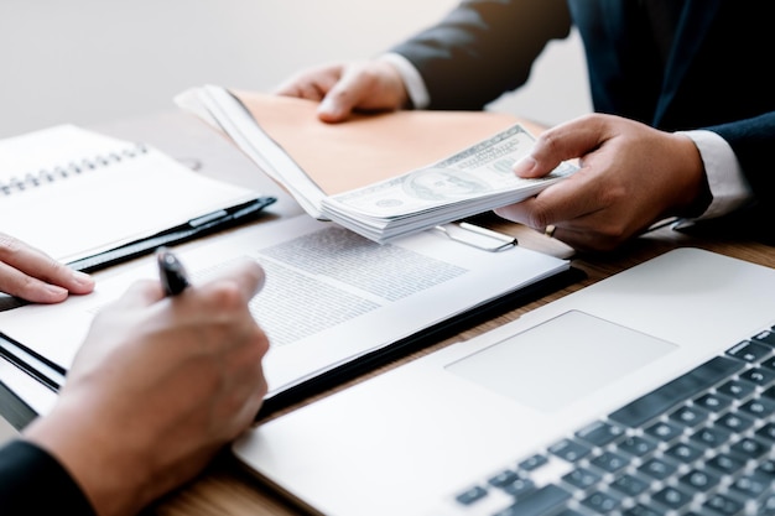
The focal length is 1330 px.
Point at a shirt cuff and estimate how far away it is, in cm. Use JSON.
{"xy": [721, 173], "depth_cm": 77.6}
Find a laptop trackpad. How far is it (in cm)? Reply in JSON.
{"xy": [561, 360], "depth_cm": 63.5}
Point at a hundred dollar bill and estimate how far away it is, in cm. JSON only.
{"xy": [452, 180], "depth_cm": 76.8}
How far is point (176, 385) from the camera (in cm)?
57.3
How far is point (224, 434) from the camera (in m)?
0.587
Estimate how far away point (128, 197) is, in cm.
86.8
